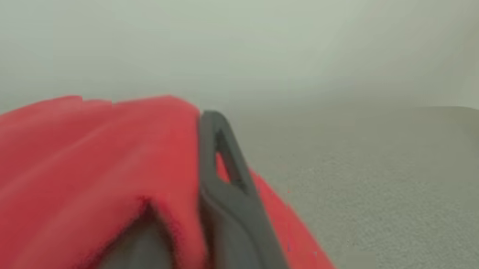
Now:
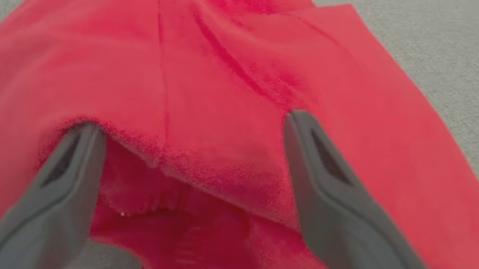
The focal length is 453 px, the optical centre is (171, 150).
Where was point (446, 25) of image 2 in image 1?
[337, 194]
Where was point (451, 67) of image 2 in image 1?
[340, 246]
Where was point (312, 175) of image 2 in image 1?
moved
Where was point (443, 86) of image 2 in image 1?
out of view
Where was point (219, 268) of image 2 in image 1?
out of view
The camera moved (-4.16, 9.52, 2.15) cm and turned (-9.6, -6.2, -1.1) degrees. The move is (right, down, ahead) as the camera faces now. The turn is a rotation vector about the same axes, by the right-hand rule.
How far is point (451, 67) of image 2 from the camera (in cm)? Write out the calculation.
Match in image 1: (340, 246)
Lens distortion: small
Corrected for the turn = (340, 246) rotated by (9.6, 6.2, 1.1) degrees = (393, 175)
Parallax in y = 175 - 67 = 108 px
Pixels from centre = 175 - 150 = 25 px
Depth = (focal length · move down - pixels from centre · move ahead) / parallax = (453 · 9.52 - 25 · 2.15) / 108 = (4312.56 - 53.75) / 108 = 4258.81 / 108 = 39.4 cm
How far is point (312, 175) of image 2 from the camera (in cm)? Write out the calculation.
Match in image 1: it moved, so can't triangulate
Depth ≈ 9.4 cm
